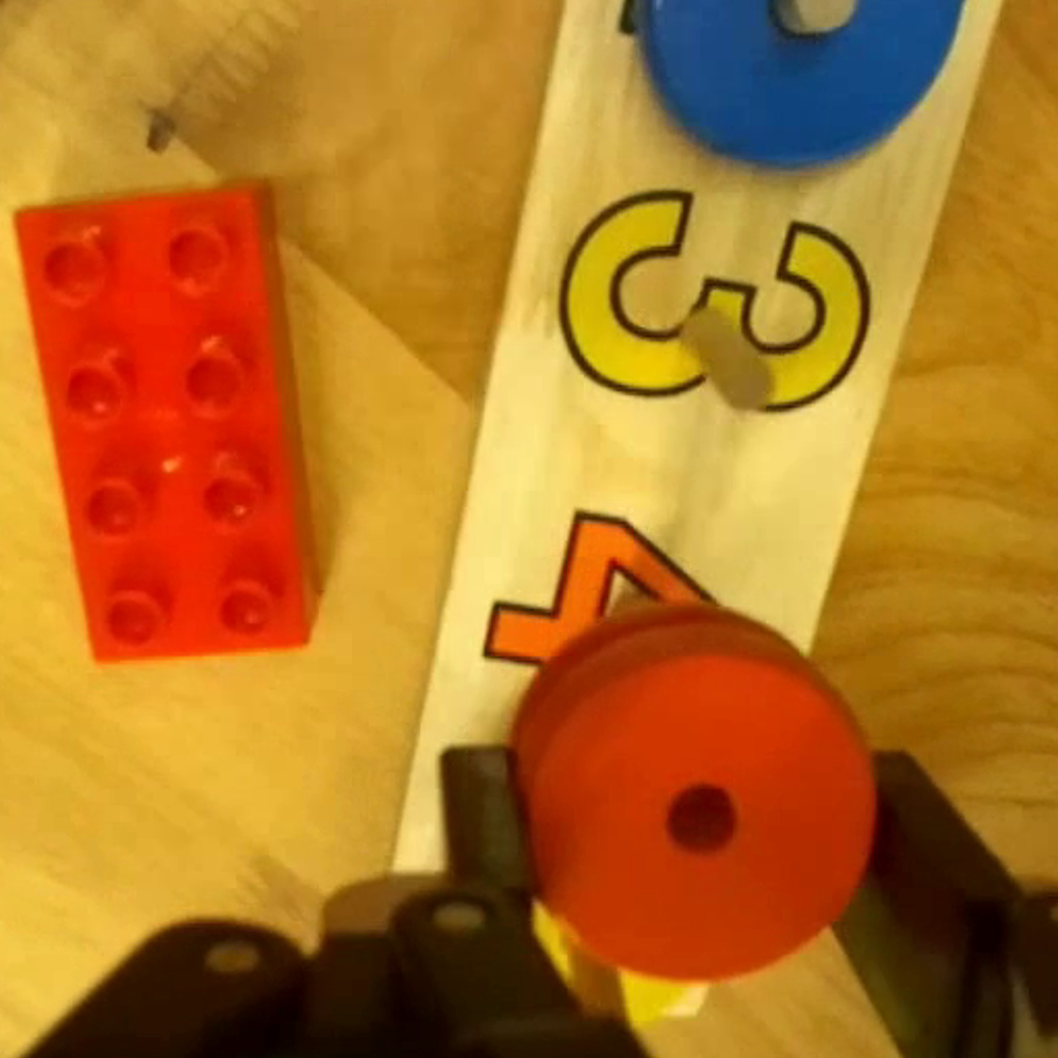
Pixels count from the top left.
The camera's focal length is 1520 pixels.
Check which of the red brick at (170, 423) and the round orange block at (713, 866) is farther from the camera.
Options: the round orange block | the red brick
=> the red brick
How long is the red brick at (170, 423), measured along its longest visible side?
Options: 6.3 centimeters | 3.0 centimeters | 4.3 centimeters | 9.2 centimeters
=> 6.3 centimeters
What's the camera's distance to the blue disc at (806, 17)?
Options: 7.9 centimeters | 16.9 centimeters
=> 16.9 centimeters
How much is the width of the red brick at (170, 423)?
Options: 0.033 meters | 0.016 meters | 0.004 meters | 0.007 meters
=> 0.033 meters
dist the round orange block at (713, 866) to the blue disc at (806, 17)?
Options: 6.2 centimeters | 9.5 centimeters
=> 9.5 centimeters
